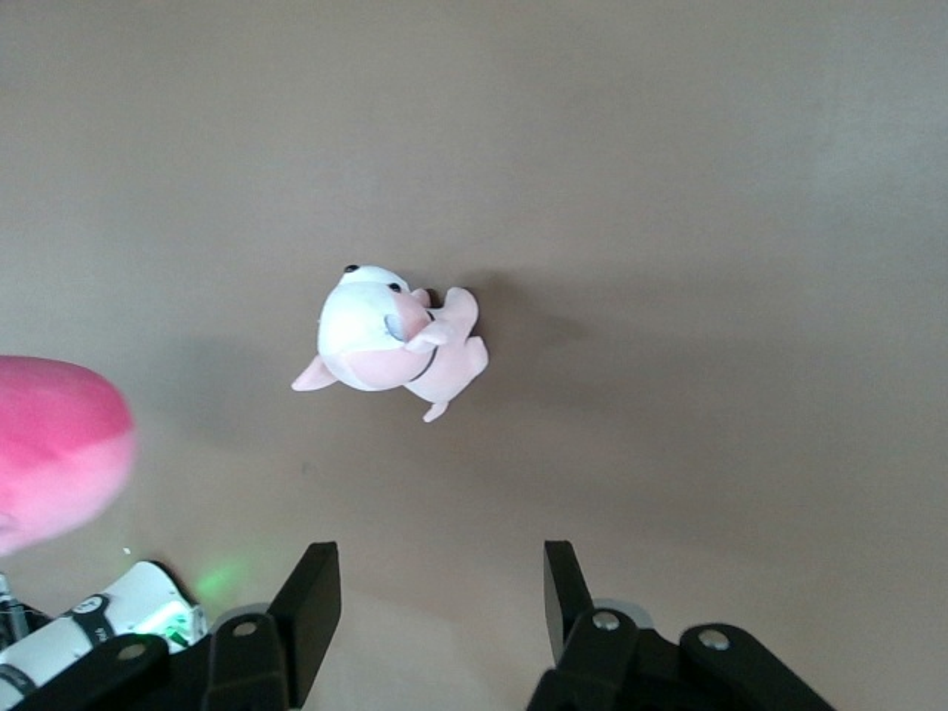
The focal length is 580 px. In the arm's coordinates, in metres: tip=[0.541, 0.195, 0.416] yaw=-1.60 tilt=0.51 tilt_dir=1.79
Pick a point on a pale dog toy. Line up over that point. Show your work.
Pale dog toy: at (382, 339)
Where the gripper would land: (679, 325)
Offset right in the picture ~ -0.211 m
Offset up in the picture ~ 0.000 m
Picture right, in the arm's axes = (cos(yaw), sin(yaw)) = (cos(-1.60), sin(-1.60)) = (-0.029, -1.000)
Picture up, in the arm's axes = (-sin(yaw), cos(yaw)) = (1.000, -0.029)
Move = offset right * picture right + offset up * picture up = -0.211 * (-0.029, -1.000) + 0.000 * (1.000, -0.029) = (0.006, 0.211) m
New position = tip + move = (0.541, 0.195) + (0.006, 0.211) = (0.547, 0.406) m
Length of the move = sqrt(0.006**2 + 0.211**2) = 0.211 m
Lined up to begin with (within 0.02 m)? 0.211 >= 0.02, so no
